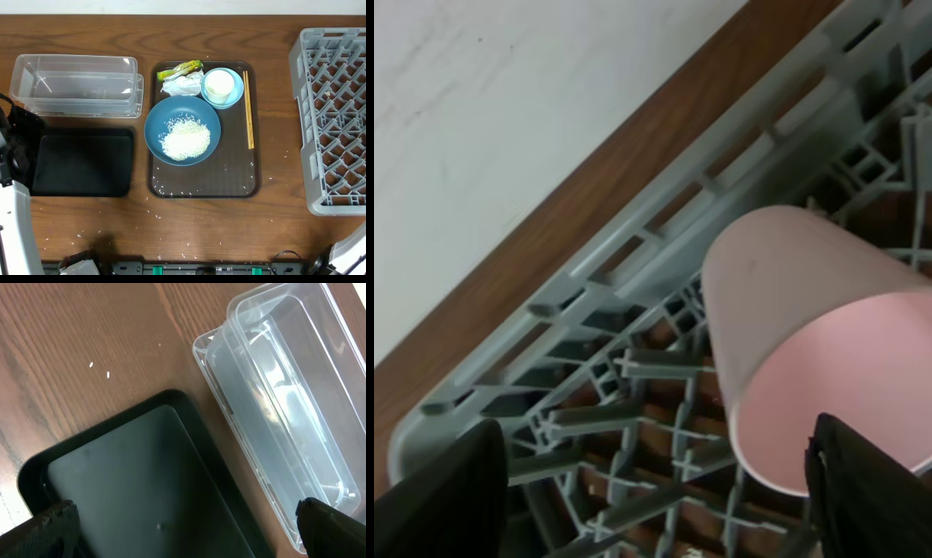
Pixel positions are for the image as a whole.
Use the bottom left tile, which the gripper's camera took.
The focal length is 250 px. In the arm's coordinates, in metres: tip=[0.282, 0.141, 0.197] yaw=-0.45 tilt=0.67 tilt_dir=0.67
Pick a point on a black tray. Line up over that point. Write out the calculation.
Black tray: at (137, 486)
Where the gripper would land: (126, 475)
Offset right in the picture ≈ 0.014 m
Offset up in the picture ≈ -0.012 m
Picture right, in the arm's axes = (cos(yaw), sin(yaw)) = (cos(-0.45), sin(-0.45)) = (0.900, -0.435)
Picture up, in the arm's axes = (-sin(yaw), cos(yaw)) = (0.435, 0.900)
Move = offset right · picture right + offset up · picture up = 0.014 · (0.900, -0.435) + (-0.012) · (0.435, 0.900) = (0.007, -0.017) m
New position = tip + move = (0.282, 0.141) + (0.007, -0.017) = (0.289, 0.124) m
Length of the move = √(0.007² + (-0.017)²) = 0.018 m
Already lined up (within 0.02 m)? 0.018 < 0.02, so yes
